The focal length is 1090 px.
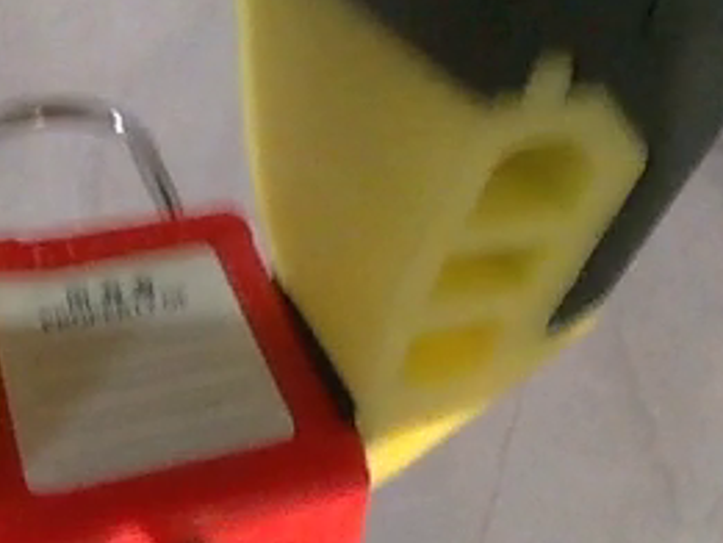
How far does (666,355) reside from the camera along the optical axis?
0.237m

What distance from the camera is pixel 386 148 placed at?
0.093 meters

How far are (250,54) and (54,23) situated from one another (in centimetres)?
32.5

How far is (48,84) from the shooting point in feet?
1.331

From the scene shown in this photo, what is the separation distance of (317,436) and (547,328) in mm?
25

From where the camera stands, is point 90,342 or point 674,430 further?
point 674,430

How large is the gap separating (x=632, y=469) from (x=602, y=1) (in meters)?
0.176

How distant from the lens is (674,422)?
0.231 meters

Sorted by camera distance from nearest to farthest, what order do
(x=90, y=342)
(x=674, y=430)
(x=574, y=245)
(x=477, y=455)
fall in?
(x=574, y=245) < (x=90, y=342) < (x=674, y=430) < (x=477, y=455)

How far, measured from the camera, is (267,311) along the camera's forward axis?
121 millimetres

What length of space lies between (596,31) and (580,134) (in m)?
0.010

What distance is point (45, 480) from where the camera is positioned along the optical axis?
10.1 cm

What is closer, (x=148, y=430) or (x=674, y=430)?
(x=148, y=430)

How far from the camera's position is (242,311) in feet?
0.396

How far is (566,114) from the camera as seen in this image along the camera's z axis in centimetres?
8.0

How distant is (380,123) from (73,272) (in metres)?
0.049

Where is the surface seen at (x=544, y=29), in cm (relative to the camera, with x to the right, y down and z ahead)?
(1.2, -1.6, 7.2)

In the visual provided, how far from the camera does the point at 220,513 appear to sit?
0.335ft

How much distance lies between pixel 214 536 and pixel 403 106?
0.045 metres

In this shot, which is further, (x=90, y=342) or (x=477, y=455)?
(x=477, y=455)

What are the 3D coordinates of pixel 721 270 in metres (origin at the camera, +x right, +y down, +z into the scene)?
(0.077, 0.000, 0.236)

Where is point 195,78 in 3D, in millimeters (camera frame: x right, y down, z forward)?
(-55, -63, 357)

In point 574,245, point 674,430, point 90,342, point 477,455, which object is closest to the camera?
point 574,245
